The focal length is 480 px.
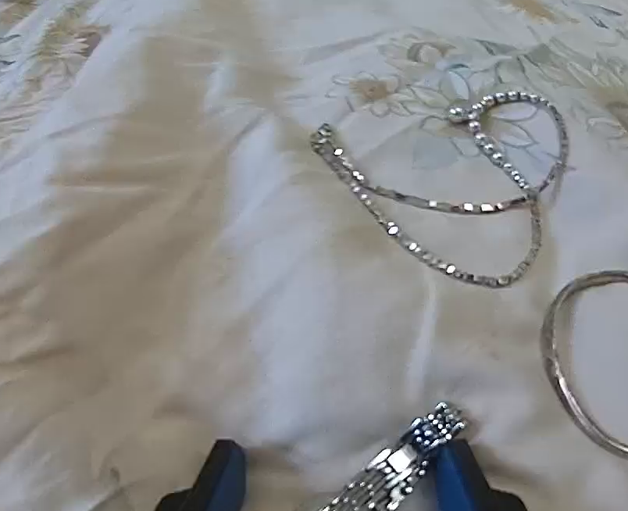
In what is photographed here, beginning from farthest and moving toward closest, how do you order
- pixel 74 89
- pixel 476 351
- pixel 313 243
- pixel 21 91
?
1. pixel 21 91
2. pixel 74 89
3. pixel 313 243
4. pixel 476 351

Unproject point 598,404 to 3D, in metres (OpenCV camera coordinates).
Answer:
(0.081, 0.040, 0.115)

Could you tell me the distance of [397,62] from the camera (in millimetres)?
230

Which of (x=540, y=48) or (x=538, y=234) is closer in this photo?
(x=538, y=234)

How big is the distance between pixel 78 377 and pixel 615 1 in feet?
2.115

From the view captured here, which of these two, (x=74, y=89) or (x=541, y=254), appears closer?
(x=541, y=254)

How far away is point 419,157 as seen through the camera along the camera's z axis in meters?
0.182

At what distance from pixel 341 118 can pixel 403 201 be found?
53 millimetres

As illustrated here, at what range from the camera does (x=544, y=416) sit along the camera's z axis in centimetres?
11.3

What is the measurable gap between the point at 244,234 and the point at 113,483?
0.273 ft

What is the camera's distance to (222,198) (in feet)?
0.521

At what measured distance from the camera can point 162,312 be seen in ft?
0.429

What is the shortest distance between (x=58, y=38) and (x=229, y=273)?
0.262 meters

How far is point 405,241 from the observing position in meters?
0.154

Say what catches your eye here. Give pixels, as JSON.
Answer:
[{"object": "silver bangle", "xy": [551, 346]}]

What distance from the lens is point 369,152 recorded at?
18.3cm

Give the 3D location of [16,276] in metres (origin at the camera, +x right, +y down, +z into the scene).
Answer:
(-0.083, 0.003, 0.115)

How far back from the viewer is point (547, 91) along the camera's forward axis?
21.7cm
